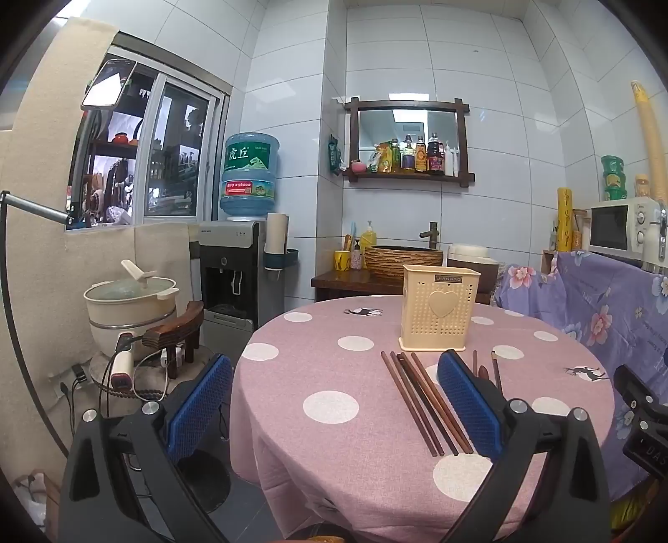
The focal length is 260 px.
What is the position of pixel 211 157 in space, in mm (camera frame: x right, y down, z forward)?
(-639, -635, 1107)

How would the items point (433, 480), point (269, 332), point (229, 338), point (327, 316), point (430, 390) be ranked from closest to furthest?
point (433, 480)
point (430, 390)
point (269, 332)
point (327, 316)
point (229, 338)

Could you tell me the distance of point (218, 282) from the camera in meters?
1.109

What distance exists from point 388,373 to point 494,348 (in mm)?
260

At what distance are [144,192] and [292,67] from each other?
1.045 m

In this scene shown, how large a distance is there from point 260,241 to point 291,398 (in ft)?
2.666

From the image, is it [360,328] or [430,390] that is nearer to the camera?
[430,390]

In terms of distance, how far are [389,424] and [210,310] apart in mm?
1069

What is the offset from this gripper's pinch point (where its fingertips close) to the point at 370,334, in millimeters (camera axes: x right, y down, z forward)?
(80, 83, 417)

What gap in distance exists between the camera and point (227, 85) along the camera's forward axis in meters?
1.035

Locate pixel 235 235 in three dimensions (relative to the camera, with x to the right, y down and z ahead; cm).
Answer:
(-40.9, -18.3, 99.1)

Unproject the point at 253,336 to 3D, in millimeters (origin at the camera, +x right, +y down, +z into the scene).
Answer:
(-170, 117, 509)

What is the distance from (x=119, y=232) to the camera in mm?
675

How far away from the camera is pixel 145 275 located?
20.16 inches

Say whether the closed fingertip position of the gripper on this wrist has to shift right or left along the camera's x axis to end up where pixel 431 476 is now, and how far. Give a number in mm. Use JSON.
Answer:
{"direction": "right", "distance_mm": 95}

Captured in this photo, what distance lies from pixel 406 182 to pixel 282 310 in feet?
3.336

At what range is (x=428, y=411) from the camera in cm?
28.7

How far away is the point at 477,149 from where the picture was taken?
122.2cm

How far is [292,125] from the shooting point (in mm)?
1136

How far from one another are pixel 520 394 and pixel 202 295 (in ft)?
4.069

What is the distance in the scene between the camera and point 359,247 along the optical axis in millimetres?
1452

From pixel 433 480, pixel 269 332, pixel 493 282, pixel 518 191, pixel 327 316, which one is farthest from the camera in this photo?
pixel 518 191

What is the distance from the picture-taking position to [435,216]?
1385 mm

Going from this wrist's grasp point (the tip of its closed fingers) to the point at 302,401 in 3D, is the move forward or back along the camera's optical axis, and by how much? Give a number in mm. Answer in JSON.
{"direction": "forward", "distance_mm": 180}

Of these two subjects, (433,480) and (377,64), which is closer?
(433,480)

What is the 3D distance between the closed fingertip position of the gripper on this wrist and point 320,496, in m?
0.190
